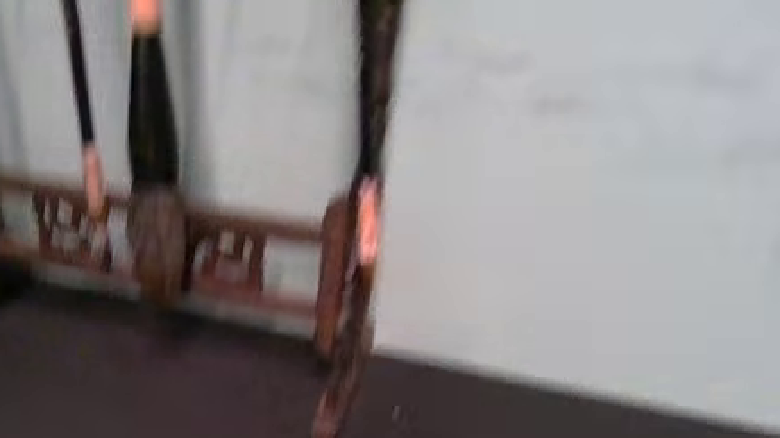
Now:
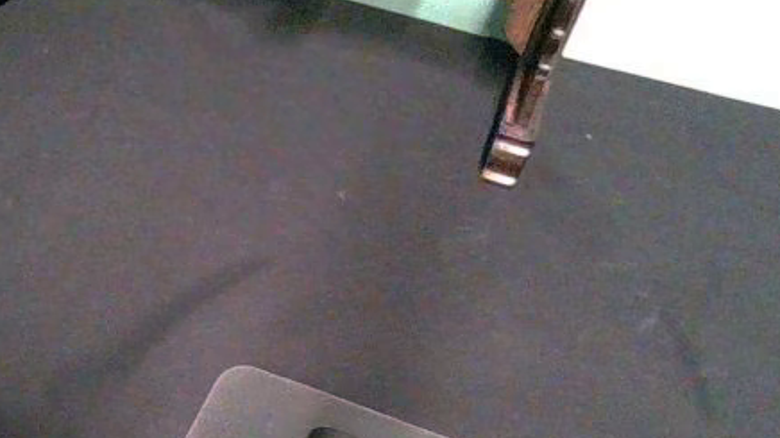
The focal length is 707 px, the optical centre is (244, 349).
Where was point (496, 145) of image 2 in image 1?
[314, 428]
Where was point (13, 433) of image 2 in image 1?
out of view
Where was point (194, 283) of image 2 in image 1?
out of view
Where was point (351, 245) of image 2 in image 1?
out of view
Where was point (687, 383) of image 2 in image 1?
out of view
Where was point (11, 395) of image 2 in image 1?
out of view
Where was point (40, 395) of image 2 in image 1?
out of view
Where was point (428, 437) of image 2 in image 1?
out of view
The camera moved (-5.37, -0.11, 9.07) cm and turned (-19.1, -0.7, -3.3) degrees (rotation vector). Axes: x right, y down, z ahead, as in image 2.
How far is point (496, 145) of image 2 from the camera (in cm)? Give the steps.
In image 1: (314, 428)
Lens distortion: small
Corrected for the turn = (314, 428) rotated by (19.1, 0.7, 3.3) degrees = (326, 194)
Shift in x = 326 - 496 = -170 px
Pixels from centre = 326 - 244 = 82 px
Depth = (focal length · move right - pixels from centre · move ahead) / shift = (707 · (-5.37) - 82 · 9.07) / (-170) = (-3796.59 - 743.74) / (-170) = -4540.33 / (-170) = 26.7 cm
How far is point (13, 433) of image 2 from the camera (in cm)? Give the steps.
In image 1: out of view, so can't triangulate
Depth ≈ 21.0 cm
